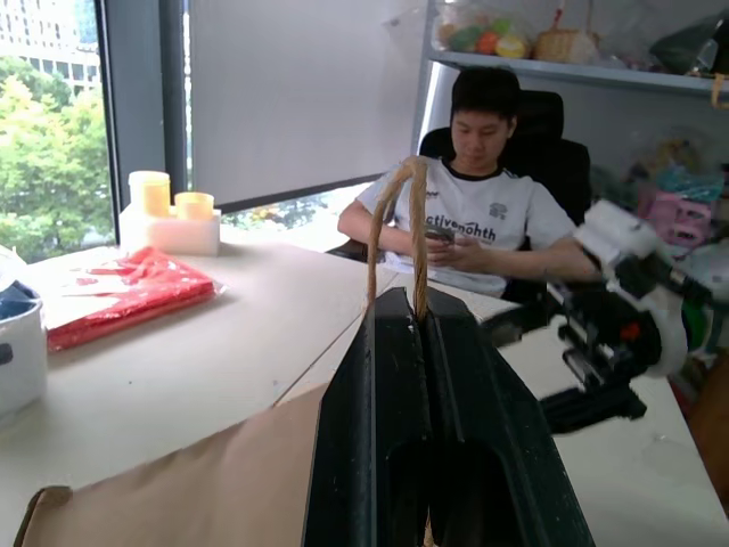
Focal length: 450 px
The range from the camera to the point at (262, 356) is 0.49 meters.
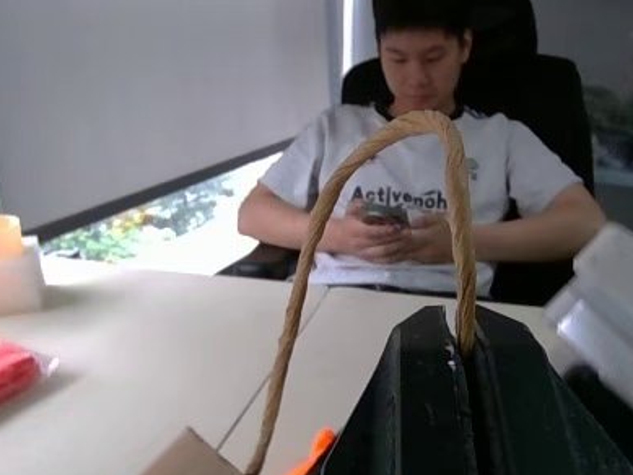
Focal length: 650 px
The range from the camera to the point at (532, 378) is 0.07 meters.
